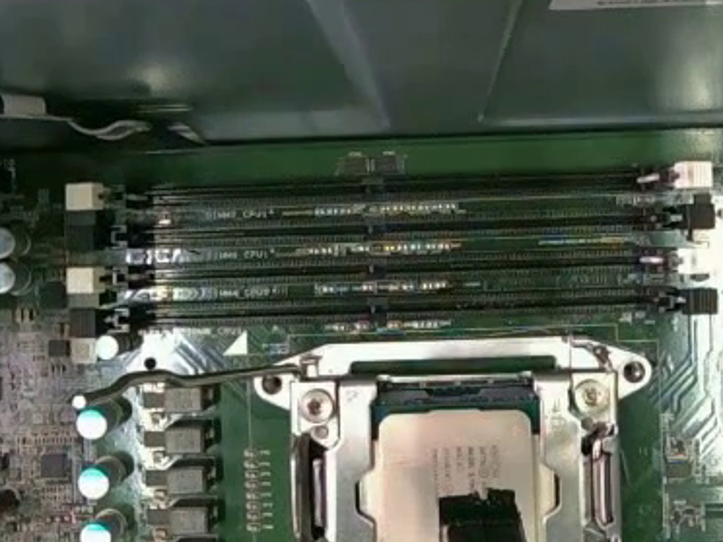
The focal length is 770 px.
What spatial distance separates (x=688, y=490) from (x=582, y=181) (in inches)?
3.36

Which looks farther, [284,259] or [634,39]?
[284,259]

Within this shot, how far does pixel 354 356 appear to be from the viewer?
0.202 m

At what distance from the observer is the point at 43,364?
0.212 meters

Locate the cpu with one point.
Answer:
[416, 471]

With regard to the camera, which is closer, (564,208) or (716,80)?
(716,80)

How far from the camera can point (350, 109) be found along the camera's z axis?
0.167 meters

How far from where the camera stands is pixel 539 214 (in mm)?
196

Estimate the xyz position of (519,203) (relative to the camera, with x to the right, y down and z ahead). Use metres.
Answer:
(0.041, -0.018, 0.197)

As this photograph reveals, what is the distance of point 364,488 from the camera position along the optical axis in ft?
0.651

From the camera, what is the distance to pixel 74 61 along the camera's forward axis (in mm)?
134

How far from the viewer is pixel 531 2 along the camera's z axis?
0.310ft

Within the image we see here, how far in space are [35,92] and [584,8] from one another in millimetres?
113

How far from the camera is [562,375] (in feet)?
0.632

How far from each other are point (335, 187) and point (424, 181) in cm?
2.3

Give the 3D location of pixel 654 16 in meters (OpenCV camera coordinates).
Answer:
(0.040, -0.035, 0.101)

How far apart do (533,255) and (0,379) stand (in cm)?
14.4
